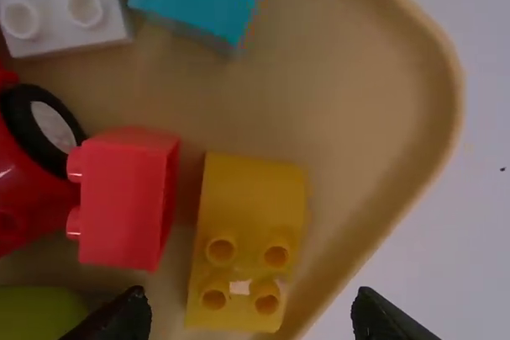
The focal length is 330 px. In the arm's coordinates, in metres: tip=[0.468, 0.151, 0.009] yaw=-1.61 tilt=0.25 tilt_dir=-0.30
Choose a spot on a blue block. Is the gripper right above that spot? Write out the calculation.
Blue block: at (195, 5)
Where the gripper would land: (248, 295)
Error right in the image ≈ -0.012 m
Error up in the image ≈ 0.079 m
Image right, in the arm's axes = (cos(yaw), sin(yaw)) = (cos(-1.61), sin(-1.61)) = (-0.039, -0.999)
Image up, in the arm's axes = (-sin(yaw), cos(yaw)) = (0.999, -0.039)
Move = error right × image right + error up × image up = -0.012 × (-0.039, -0.999) + 0.079 × (0.999, -0.039) = (0.079, 0.009) m
New position = tip + move = (0.468, 0.151) + (0.079, 0.009) = (0.547, 0.160) m
Length of the move = √(0.079² + 0.009²) = 0.080 m
Lined up (within 0.02 m)? 0.080 ≥ 0.02, so no
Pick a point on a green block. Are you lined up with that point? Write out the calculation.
Green block: at (23, 326)
Where the gripper would land: (248, 295)
Error right in the image ≈ -0.057 m
Error up in the image ≈ 0.003 m
Image right, in the arm's axes = (cos(yaw), sin(yaw)) = (cos(-1.61), sin(-1.61)) = (-0.039, -0.999)
Image up, in the arm's axes = (-sin(yaw), cos(yaw)) = (0.999, -0.039)
Move = error right × image right + error up × image up = -0.057 × (-0.039, -0.999) + 0.003 × (0.999, -0.039) = (0.005, 0.057) m
New position = tip + move = (0.468, 0.151) + (0.005, 0.057) = (0.473, 0.208) m
Length of the move = √(0.005² + 0.057²) = 0.057 m
Lined up (within 0.02 m)? 0.057 ≥ 0.02, so no
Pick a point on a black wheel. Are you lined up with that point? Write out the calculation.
Black wheel: at (52, 127)
Where the gripper would land: (248, 295)
Error right in the image ≈ -0.052 m
Error up in the image ≈ 0.051 m
Image right, in the arm's axes = (cos(yaw), sin(yaw)) = (cos(-1.61), sin(-1.61)) = (-0.039, -0.999)
Image up, in the arm's axes = (-sin(yaw), cos(yaw)) = (0.999, -0.039)
Move = error right × image right + error up × image up = -0.052 × (-0.039, -0.999) + 0.051 × (0.999, -0.039) = (0.053, 0.050) m
New position = tip + move = (0.468, 0.151) + (0.053, 0.050) = (0.521, 0.201) m
Length of the move = √(0.053² + 0.050²) = 0.073 m
Lined up (within 0.02 m)? 0.073 ≥ 0.02, so no
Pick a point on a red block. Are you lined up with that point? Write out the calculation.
Red block: at (124, 204)
Where the gripper would land: (248, 295)
Error right in the image ≈ -0.030 m
Error up in the image ≈ 0.033 m
Image right, in the arm's axes = (cos(yaw), sin(yaw)) = (cos(-1.61), sin(-1.61)) = (-0.039, -0.999)
Image up, in the arm's axes = (-sin(yaw), cos(yaw)) = (0.999, -0.039)
Move = error right × image right + error up × image up = -0.030 × (-0.039, -0.999) + 0.033 × (0.999, -0.039) = (0.034, 0.029) m
New position = tip + move = (0.468, 0.151) + (0.034, 0.029) = (0.502, 0.180) m
Length of the move = √(0.034² + 0.029²) = 0.045 m
Lined up (within 0.02 m)? 0.045 ≥ 0.02, so no
